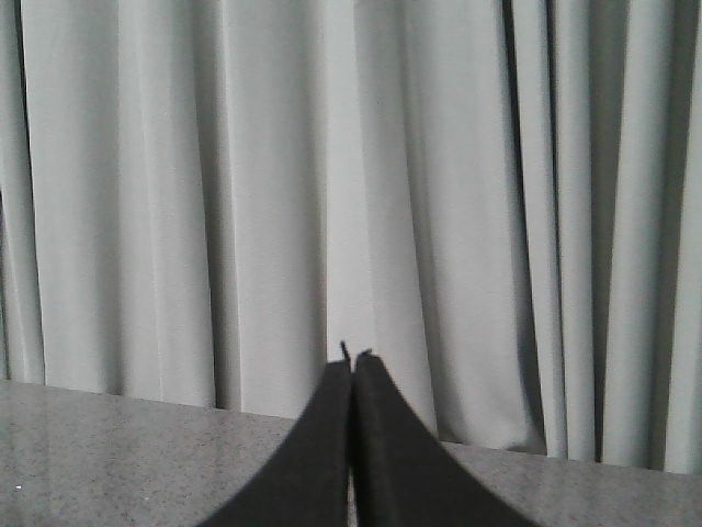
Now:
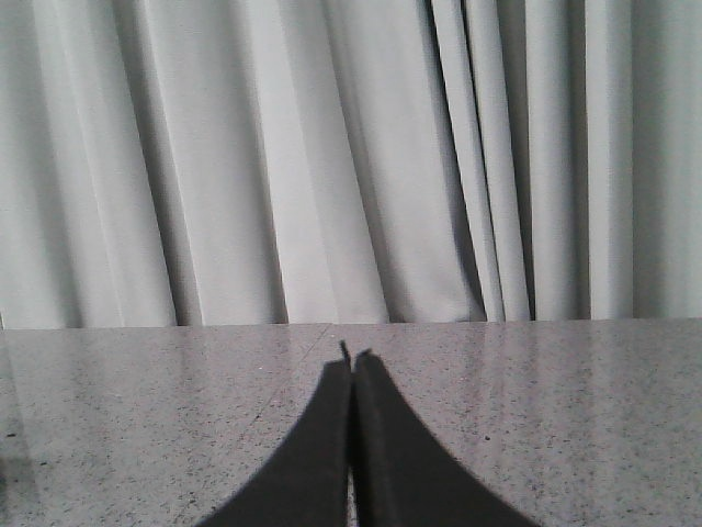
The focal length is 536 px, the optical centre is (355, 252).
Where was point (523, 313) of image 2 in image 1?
[589, 453]
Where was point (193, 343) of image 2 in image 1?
[229, 435]
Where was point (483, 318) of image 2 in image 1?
[542, 451]
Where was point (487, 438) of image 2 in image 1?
out of view
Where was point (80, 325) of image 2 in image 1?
[119, 394]
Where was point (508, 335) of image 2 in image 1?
[572, 479]
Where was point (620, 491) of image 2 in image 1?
out of view
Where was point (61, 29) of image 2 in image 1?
[141, 104]
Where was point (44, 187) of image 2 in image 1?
[104, 250]
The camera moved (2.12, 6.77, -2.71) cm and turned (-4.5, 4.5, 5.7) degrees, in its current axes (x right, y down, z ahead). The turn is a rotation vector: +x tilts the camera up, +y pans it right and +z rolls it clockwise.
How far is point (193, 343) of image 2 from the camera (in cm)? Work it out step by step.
Same point in image 1: (229, 435)
Lens distortion: small
Corrected for the turn = (229, 435) rotated by (4.5, -4.5, -5.7) degrees = (204, 406)
Disparity in y = 406 - 343 = 63 px
Pixels from centre = 406 - 252 = 154 px
Depth = (focal length · move down - pixels from centre · move ahead) / disparity = (536 · 6.77 - 154 · (-2.71)) / 63 = (3628.72 - (-417.34)) / 63 = 4046.06 / 63 = 64.2 cm
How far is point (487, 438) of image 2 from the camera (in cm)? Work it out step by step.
Same point in image 1: out of view, so can't triangulate
Depth by eye ≈ 38.0 cm
